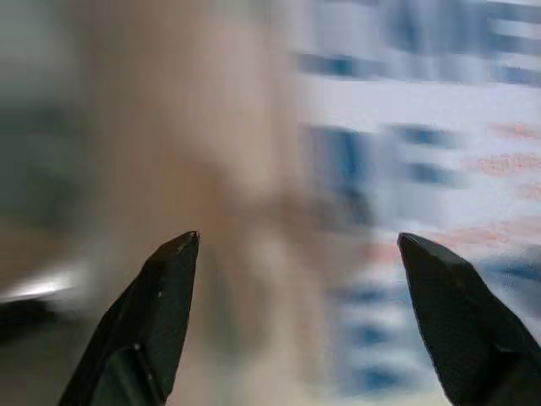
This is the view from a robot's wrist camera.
- the spot at (456,331) z distance from camera: 0.076 meters
- the spot at (521,377) z distance from camera: 0.065 meters
- the spot at (489,358) to the spot at (512,29) dist: 0.162 meters
- estimated depth of the spot at (489,358): 0.065 meters
